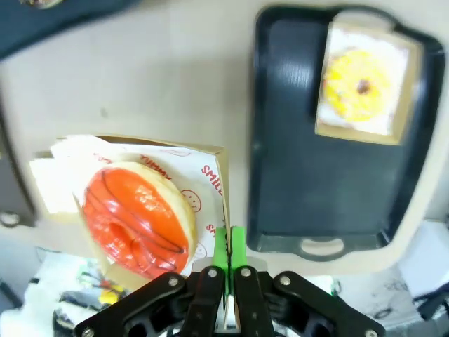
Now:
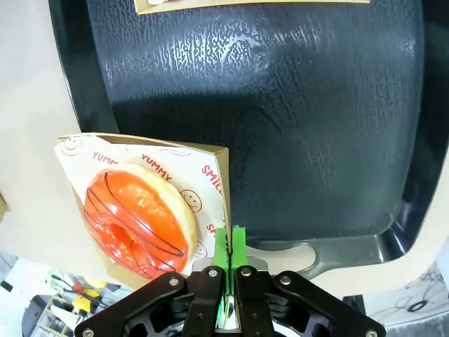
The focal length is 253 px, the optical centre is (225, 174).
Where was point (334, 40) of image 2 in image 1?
[375, 145]
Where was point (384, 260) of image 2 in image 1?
[379, 247]
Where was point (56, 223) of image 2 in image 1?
hidden
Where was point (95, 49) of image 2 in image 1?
[263, 125]
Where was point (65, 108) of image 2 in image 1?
hidden
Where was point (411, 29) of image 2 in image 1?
[407, 141]
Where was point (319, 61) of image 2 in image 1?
[367, 154]
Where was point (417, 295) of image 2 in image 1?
[383, 302]
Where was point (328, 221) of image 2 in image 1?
[353, 225]
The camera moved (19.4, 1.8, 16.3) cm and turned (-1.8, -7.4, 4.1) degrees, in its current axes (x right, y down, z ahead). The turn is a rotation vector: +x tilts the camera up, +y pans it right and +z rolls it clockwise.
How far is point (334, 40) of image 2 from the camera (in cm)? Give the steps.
In image 1: (375, 145)
Lens distortion: too large to triangulate
Depth by eye ≈ 14.0 cm
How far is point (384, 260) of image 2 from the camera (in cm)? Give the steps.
In image 1: (379, 247)
Lens distortion: too large to triangulate
Depth by eye ≈ 21.0 cm
